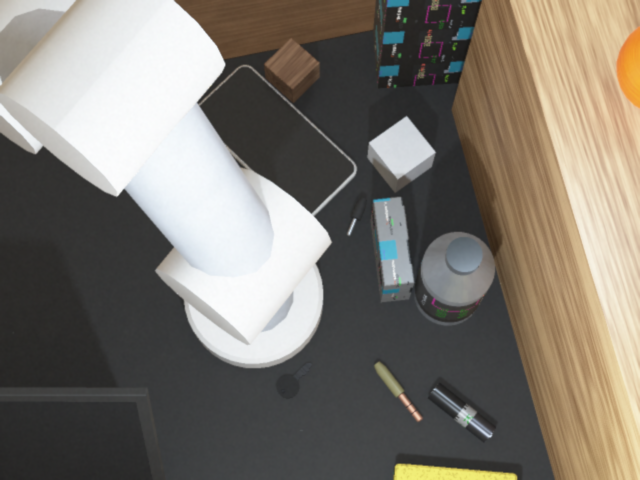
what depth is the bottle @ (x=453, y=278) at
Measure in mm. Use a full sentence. The depth of the bottle @ (x=453, y=278) is 1051mm.
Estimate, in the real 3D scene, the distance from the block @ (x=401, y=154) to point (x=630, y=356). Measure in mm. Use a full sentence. distance from the block @ (x=401, y=154) to point (x=630, y=356) is roughly 389mm
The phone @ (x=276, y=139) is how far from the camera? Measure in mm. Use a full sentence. The phone @ (x=276, y=139) has a depth from the camera of 1209mm.
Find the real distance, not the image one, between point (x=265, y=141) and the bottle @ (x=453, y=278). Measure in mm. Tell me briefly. Straight-line distance, point (x=265, y=141) to the bottle @ (x=453, y=278): 261mm.
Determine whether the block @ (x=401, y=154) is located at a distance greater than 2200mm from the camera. nope
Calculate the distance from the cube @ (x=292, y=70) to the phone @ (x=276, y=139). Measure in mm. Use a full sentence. The distance separating the cube @ (x=292, y=70) and the phone @ (x=276, y=139) is roughly 68mm.
